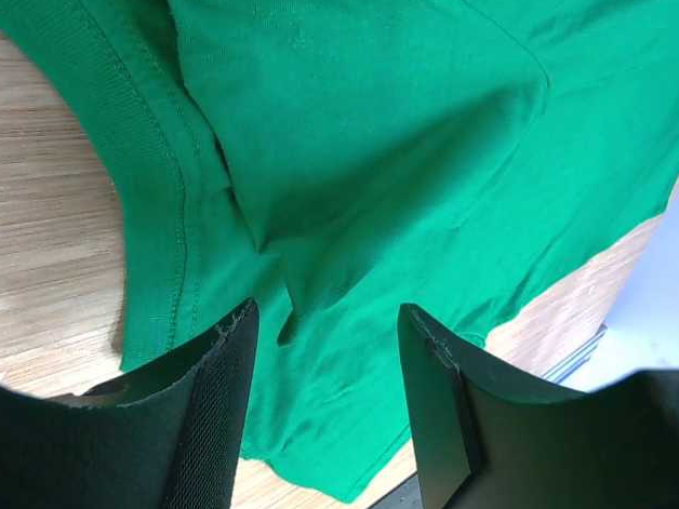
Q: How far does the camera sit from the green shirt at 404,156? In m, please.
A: 0.190 metres
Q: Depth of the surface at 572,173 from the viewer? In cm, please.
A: 32.3 centimetres
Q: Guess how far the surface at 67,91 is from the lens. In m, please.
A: 0.107 metres
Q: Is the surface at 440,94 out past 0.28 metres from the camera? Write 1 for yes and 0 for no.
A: 0
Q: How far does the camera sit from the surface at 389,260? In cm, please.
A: 22.8 centimetres
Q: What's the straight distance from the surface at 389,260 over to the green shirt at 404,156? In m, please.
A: 0.060 metres
